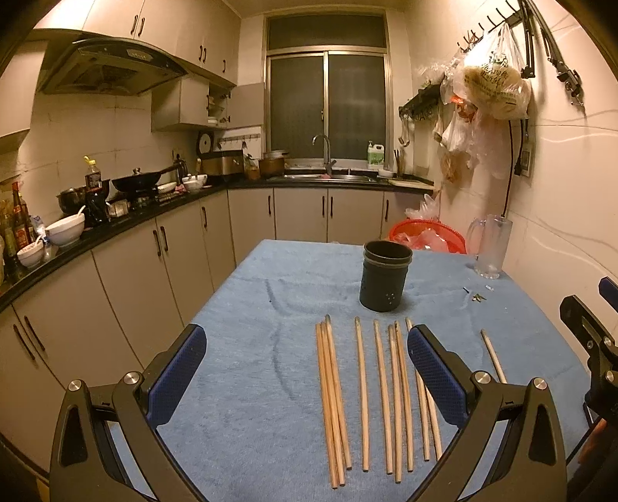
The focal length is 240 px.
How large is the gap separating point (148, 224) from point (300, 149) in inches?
61.67

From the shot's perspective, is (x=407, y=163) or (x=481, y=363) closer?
(x=481, y=363)

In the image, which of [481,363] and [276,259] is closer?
[481,363]

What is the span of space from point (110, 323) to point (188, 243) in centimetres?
66.3

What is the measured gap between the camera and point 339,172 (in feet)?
6.346

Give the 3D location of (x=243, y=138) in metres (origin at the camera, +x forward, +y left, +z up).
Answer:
(1.987, 0.612, 1.058)

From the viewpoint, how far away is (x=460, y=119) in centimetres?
78.3

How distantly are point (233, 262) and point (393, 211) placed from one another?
127.4 centimetres

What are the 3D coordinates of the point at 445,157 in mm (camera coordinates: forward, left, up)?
(1036, -719, 497)

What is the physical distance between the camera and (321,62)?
1696mm

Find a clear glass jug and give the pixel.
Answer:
(489, 247)

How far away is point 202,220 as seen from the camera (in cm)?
135.5

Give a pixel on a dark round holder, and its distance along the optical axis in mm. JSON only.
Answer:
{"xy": [385, 281], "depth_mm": 361}

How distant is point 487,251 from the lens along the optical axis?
478 millimetres

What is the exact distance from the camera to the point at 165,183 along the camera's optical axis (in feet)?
5.061

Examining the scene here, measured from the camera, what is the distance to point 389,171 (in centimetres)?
192.8

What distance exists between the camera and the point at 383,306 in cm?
37.8

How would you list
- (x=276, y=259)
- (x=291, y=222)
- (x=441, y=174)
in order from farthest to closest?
(x=291, y=222) → (x=441, y=174) → (x=276, y=259)

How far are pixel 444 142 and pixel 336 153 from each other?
124.4 centimetres

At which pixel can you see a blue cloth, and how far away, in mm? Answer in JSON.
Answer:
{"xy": [247, 340], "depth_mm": 316}
